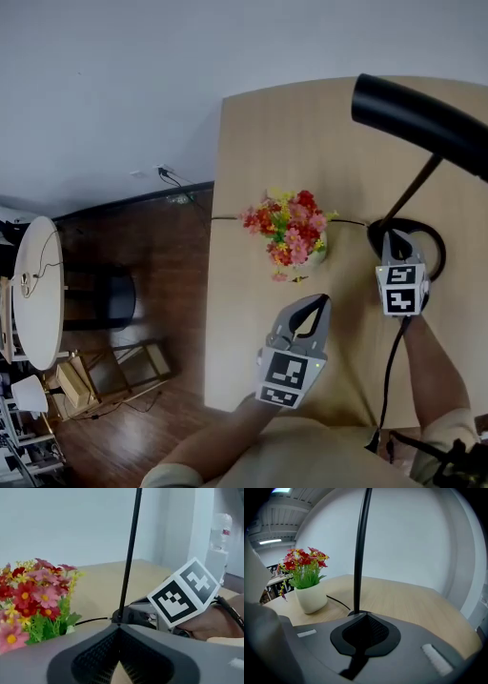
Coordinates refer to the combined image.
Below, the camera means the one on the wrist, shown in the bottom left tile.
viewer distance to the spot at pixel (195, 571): 0.16 m.
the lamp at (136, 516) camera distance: 0.22 m.
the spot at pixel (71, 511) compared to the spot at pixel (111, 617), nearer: The spot at pixel (111, 617).
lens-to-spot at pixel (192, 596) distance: 0.15 m.
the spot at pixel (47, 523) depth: 0.51 m.
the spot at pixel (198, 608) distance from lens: 0.14 m.
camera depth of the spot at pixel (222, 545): 1.27 m.
